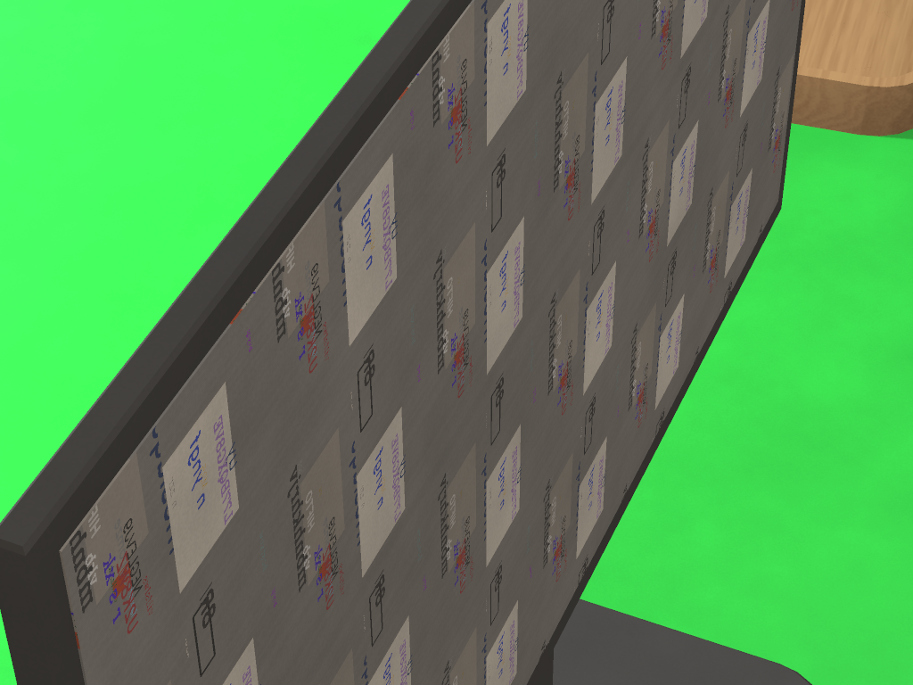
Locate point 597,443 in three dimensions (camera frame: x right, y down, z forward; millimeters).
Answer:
(47, 33, 745)

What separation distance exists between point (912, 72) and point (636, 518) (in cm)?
31.7

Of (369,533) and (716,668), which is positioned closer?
(369,533)

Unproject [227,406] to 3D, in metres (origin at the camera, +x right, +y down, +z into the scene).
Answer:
(-0.045, 0.013, 0.444)

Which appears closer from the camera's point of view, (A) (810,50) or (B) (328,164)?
(B) (328,164)

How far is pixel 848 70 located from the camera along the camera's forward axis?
1.19m

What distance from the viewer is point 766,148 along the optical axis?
2.862ft

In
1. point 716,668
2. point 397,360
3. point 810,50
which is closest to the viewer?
point 397,360

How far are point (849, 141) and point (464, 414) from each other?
0.60 meters

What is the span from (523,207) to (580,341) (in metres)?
0.10

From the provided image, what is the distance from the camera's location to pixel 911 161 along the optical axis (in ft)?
3.74

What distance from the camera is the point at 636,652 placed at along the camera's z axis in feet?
2.95

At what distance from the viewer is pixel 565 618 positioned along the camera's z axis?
2.537ft

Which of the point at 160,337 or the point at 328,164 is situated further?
the point at 328,164

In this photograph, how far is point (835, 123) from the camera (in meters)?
1.16

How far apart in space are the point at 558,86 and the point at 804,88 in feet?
1.89

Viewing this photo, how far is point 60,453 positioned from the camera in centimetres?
39.7

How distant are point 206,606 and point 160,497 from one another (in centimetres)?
4.5

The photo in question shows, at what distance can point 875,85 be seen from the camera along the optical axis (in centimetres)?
113.5

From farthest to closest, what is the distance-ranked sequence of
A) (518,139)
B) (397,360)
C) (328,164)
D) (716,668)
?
(716,668), (518,139), (397,360), (328,164)

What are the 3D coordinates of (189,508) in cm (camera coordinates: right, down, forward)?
(-5.2, 3.2, 44.0)

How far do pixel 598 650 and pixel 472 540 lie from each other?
277 mm

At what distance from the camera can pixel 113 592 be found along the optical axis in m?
0.42
